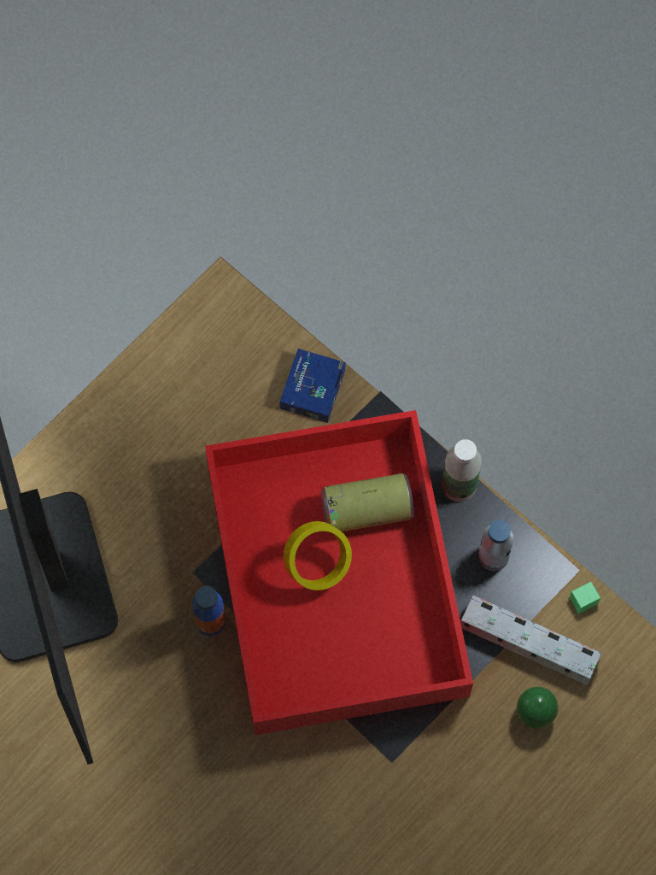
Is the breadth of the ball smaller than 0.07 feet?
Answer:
no
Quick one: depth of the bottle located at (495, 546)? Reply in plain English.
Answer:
Looks like 10.4 feet.
